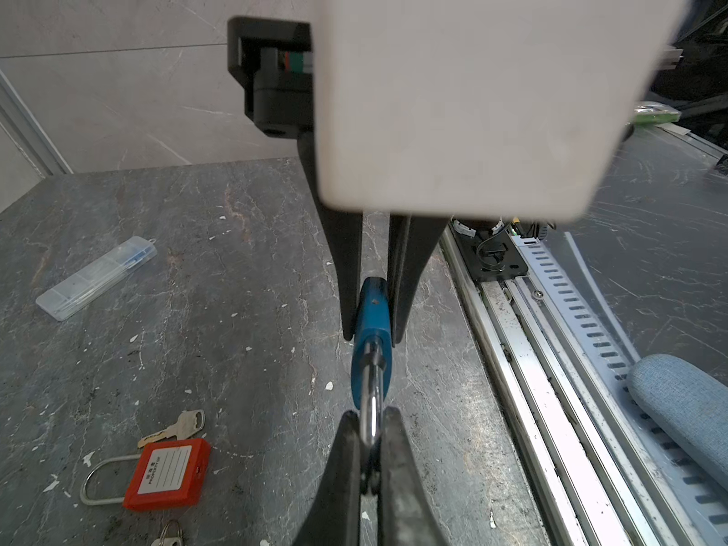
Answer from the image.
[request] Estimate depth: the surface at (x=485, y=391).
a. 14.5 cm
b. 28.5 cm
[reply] b. 28.5 cm
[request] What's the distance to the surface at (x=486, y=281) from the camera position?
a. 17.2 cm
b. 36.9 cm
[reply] b. 36.9 cm
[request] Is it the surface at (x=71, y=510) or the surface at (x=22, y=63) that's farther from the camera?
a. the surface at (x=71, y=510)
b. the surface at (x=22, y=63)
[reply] b. the surface at (x=22, y=63)
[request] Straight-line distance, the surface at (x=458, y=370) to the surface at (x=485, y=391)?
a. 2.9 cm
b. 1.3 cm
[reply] a. 2.9 cm
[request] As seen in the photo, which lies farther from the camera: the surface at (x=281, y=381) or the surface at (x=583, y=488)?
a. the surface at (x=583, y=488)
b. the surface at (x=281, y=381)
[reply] b. the surface at (x=281, y=381)
